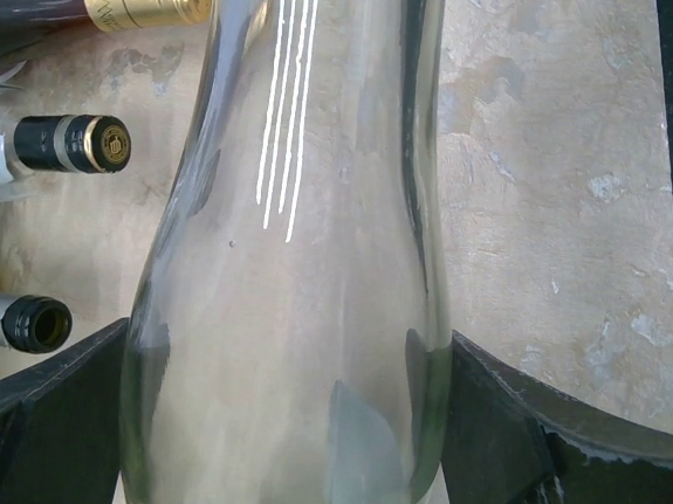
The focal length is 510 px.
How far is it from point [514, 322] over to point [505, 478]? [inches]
About 5 inches
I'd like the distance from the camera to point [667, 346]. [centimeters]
About 19 centimeters
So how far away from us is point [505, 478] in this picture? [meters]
About 0.09 meters
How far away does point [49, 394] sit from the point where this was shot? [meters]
About 0.09 meters
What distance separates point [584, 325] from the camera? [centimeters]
About 20 centimeters
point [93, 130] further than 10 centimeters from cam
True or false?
True
